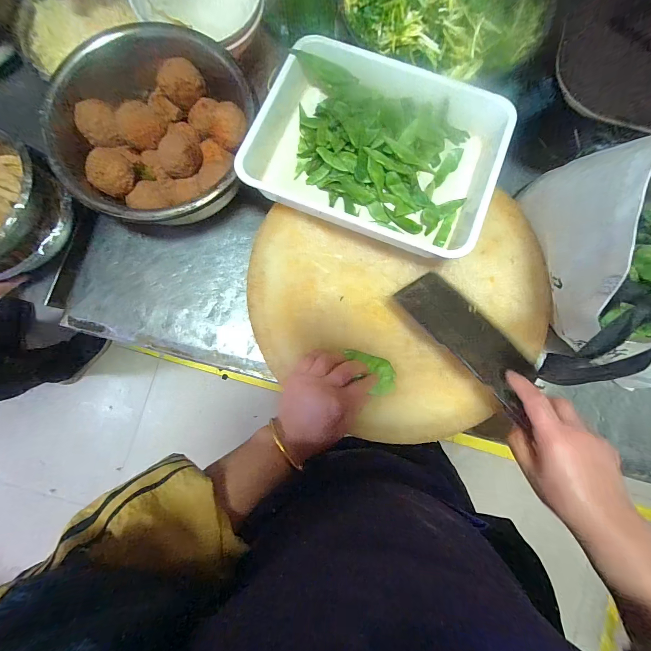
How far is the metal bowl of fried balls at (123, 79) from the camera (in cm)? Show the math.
Opposite edges: (41, 114), (256, 114)
Physical size ≈ 31.0 cm
Size in pixels = 256 − 41 = 215 px
Focal length ≈ 320 px
Depth = focal length × physical size / size in pixels = 320 × 31.0 / 215 = 46.1 cm
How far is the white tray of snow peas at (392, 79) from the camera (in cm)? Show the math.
Opposite edges: (258, 112), (494, 192)
Physical size ≈ 33.8 cm
Size in pixels = √((494 − 258)² + (192 − 112)²) = 249 px
Depth = focal length × physical size / size in pixels = 320 × 33.8 / 249 = 43.4 cm
